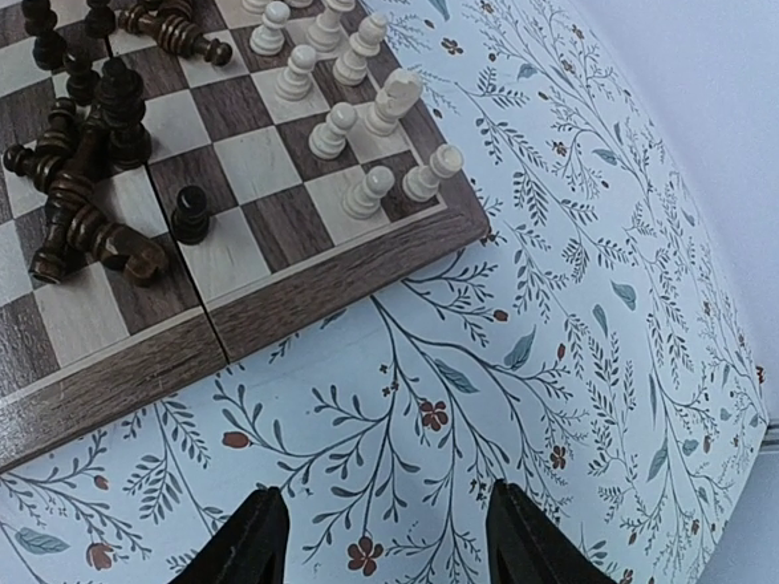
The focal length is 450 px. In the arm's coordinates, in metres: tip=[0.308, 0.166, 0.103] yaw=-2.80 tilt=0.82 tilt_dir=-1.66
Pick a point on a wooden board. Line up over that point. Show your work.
Wooden board: at (51, 360)
Spot straight below the gripper: (291, 462)
Offset right in the image ≈ -0.096 m
Offset up in the image ≈ 0.034 m
Image right, in the arm's axes = (cos(yaw), sin(yaw)) = (cos(-2.80), sin(-2.80)) = (-0.942, -0.335)
Image up, in the arm's axes = (-sin(yaw), cos(yaw)) = (0.335, -0.942)
Move = offset right × image right + offset up × image up = -0.096 × (-0.942, -0.335) + 0.034 × (0.335, -0.942) = (0.102, 0.000) m
Target = tip + move = (0.308, 0.166) + (0.102, 0.000) = (0.410, 0.166) m
Distance to move = √(0.102² + 0.000²) = 0.102 m
Lined up before the move (within 0.02 m)? 0.102 ≥ 0.02, so no
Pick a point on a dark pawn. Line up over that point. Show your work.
Dark pawn: at (189, 219)
Spot straight below the gripper: (291, 462)
Offset right in the image ≈ -0.048 m
Offset up in the image ≈ 0.083 m
Image right, in the arm's axes = (cos(yaw), sin(yaw)) = (cos(-2.80), sin(-2.80)) = (-0.942, -0.335)
Image up, in the arm's axes = (-sin(yaw), cos(yaw)) = (0.335, -0.942)
Move = offset right × image right + offset up × image up = -0.048 × (-0.942, -0.335) + 0.083 × (0.335, -0.942) = (0.073, -0.062) m
Target = tip + move = (0.308, 0.166) + (0.073, -0.062) = (0.381, 0.104) m
Distance to move = √(0.073² + (-0.062)²) = 0.096 m
Lined up before the move (within 0.02 m)? 0.096 ≥ 0.02, so no
